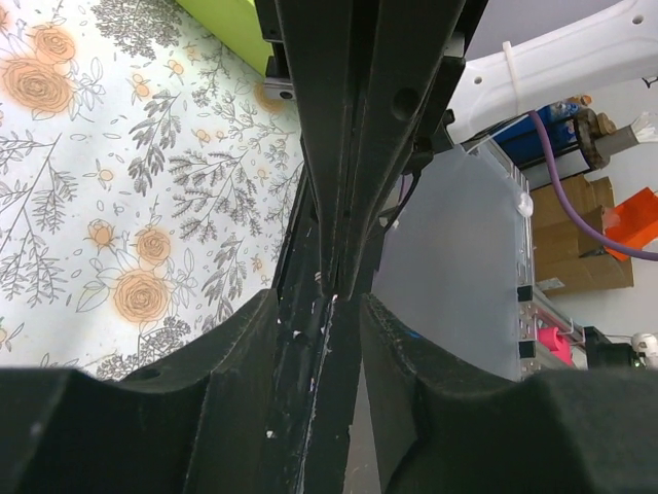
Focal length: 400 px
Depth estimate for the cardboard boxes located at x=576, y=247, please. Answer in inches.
74 inches
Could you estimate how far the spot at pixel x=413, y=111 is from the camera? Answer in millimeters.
121 millimeters
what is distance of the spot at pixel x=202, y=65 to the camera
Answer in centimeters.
39 centimeters
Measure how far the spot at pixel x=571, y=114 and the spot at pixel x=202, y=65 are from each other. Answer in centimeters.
234 centimeters
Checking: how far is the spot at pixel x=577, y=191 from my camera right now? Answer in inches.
82 inches
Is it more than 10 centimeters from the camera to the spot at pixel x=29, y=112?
Yes
